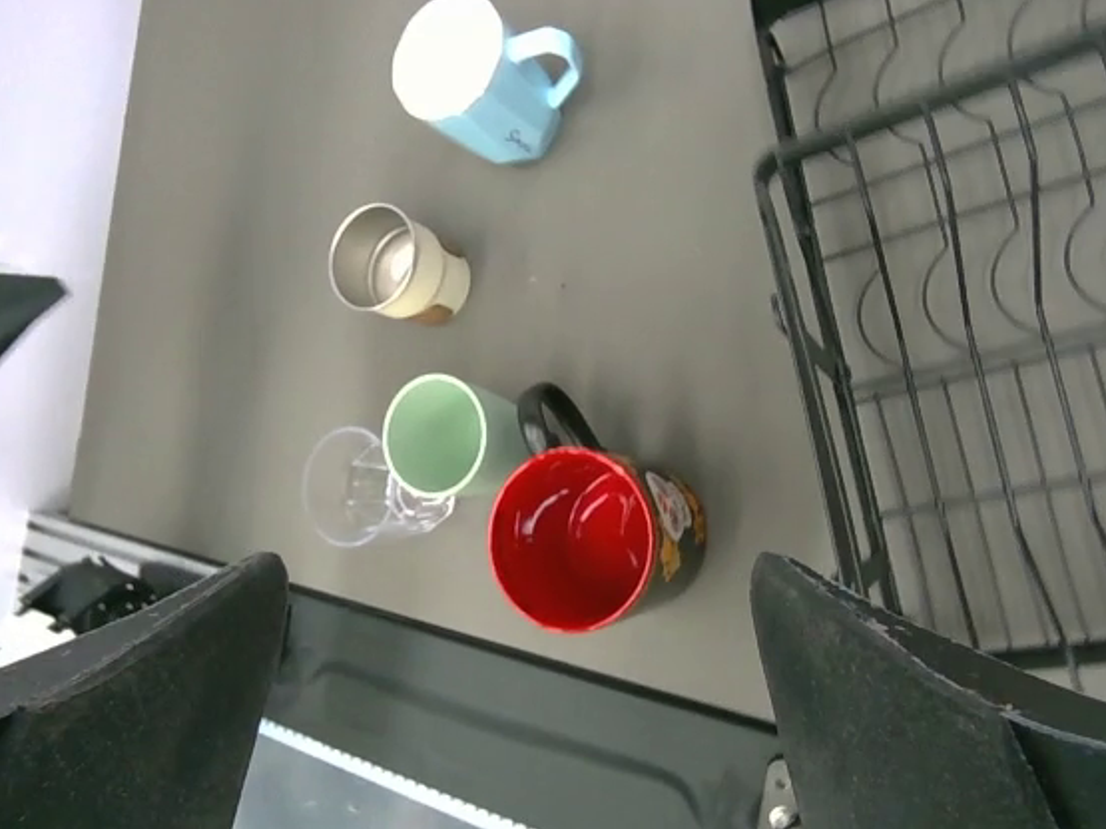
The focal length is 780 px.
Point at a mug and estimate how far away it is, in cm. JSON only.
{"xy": [467, 76], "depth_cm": 48.7}
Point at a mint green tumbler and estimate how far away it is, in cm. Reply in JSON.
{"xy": [449, 433], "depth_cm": 55.9}
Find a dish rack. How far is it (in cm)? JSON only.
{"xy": [967, 176], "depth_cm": 43.9}
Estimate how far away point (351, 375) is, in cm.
66.2
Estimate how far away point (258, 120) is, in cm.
73.4
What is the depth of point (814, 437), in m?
0.264
